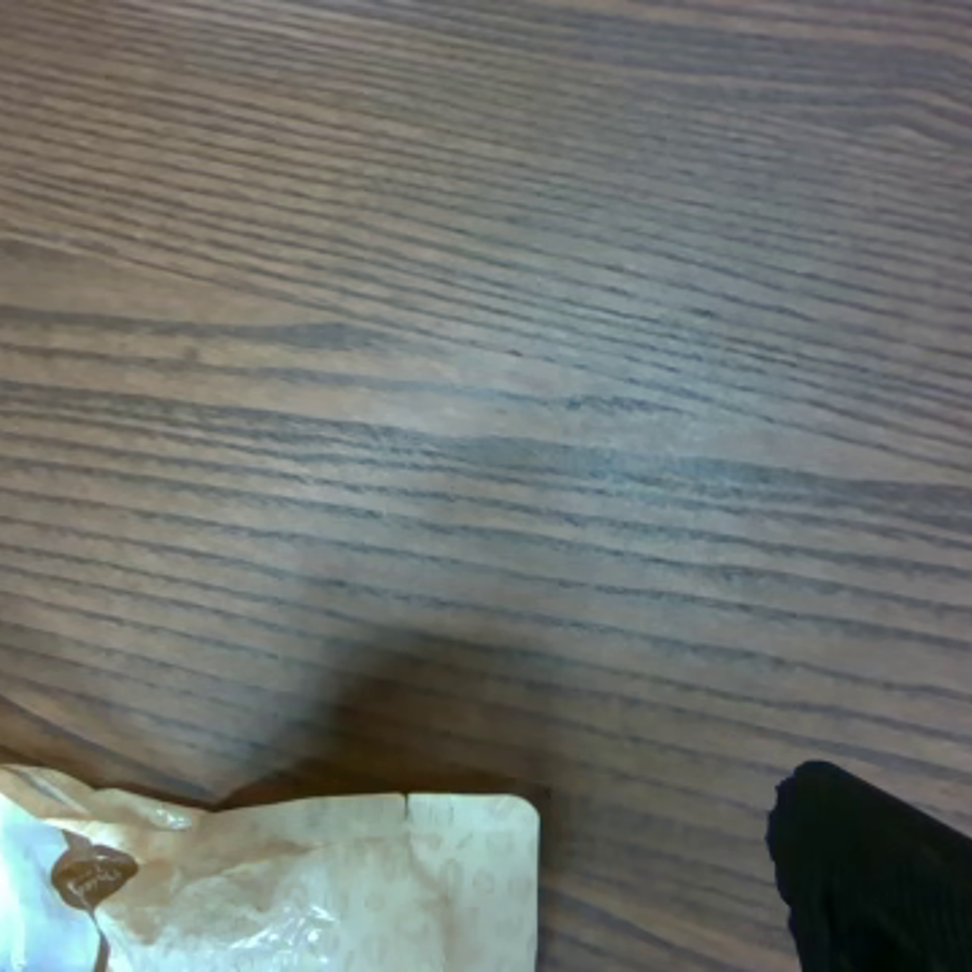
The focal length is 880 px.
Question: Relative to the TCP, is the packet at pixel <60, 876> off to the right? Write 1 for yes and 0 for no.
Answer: 0

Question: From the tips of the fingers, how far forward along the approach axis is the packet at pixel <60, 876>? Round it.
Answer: ~3 inches

